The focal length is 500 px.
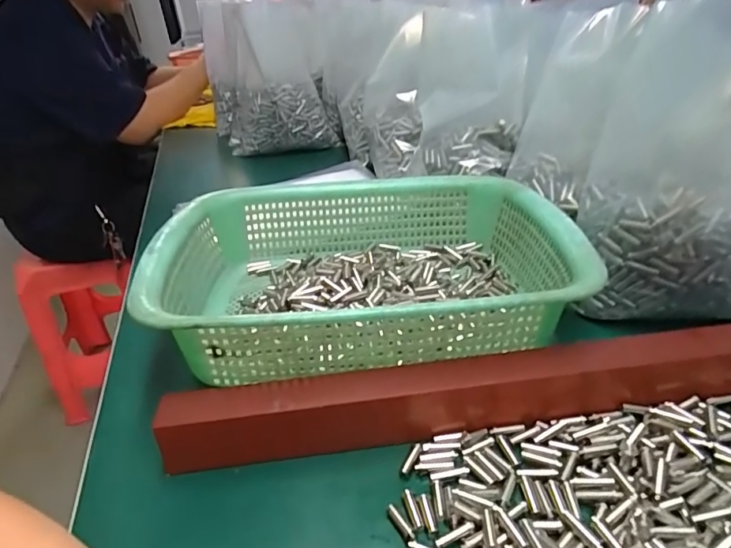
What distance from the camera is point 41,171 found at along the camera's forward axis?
1084 millimetres

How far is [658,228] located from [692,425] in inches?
4.83

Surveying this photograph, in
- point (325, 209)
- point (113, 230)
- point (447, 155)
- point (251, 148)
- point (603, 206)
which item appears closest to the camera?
point (603, 206)

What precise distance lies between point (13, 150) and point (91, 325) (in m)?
0.75

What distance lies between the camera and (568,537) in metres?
0.23

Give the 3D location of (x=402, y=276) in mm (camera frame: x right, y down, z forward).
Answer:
(30, 2, 409)

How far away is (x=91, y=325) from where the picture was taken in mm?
1659

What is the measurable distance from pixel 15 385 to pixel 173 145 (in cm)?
95.8

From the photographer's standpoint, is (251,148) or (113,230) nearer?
(251,148)

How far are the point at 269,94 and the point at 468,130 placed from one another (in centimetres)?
38.0

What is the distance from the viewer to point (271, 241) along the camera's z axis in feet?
1.55

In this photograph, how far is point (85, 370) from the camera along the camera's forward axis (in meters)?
1.44

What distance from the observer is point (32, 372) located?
145.1cm

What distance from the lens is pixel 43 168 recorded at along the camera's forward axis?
42.60 inches

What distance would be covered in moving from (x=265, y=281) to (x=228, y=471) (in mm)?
200

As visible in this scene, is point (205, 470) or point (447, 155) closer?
point (205, 470)

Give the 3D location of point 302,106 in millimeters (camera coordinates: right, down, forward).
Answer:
(-99, -263, 786)

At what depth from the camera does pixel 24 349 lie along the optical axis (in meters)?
1.42

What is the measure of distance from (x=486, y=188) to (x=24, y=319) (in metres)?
1.40

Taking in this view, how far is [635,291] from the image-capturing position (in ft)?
1.15

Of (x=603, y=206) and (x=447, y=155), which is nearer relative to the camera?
(x=603, y=206)

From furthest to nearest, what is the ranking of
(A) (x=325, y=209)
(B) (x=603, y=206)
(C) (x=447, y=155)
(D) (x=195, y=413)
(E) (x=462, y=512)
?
(C) (x=447, y=155)
(A) (x=325, y=209)
(B) (x=603, y=206)
(D) (x=195, y=413)
(E) (x=462, y=512)

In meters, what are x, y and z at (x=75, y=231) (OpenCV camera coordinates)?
(-0.652, -0.095, 1.122)
